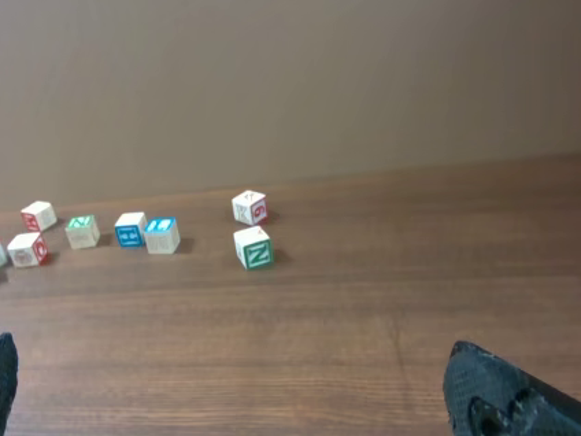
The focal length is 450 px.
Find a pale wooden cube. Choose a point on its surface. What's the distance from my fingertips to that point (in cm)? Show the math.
Where the fingertips would meet: pixel (230, 362), depth ≈ 9.5 cm
Pale wooden cube: pixel (250, 202), depth ≈ 52.6 cm
Ahead = object depth - fingertip depth = 52.6 - 9.5 = 43.1 cm
Right of the fingertips ≈ 2.2 cm
Down from the fingertips ≈ -3.1 cm
Total distance = √(ahead² + right² + down²) = √(43.1² + 2.2² + (-3.1)²) = 43.3 cm
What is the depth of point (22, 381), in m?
0.36
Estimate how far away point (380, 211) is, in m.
0.52
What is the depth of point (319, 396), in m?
0.30
